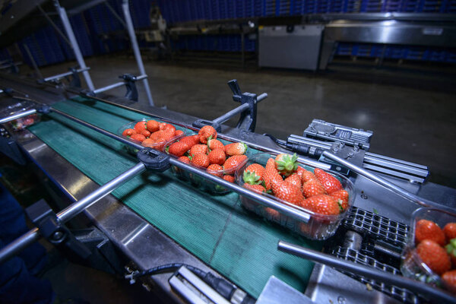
How broad is the metal clamp at (153, 159)?
Answer:
The metal clamp at (153, 159): about 33 millimetres.
How much length does the red strawberry at (322, 204) have?
Answer:
close to 50 millimetres
I'd like the distance from the camera to the metal grating at (377, 226).
Answer:
Maybe 363 millimetres.
Which one is more in the foreground, the red strawberry at (322, 204) or the green conveyor belt at (177, 203)?
Answer:
It's the red strawberry.
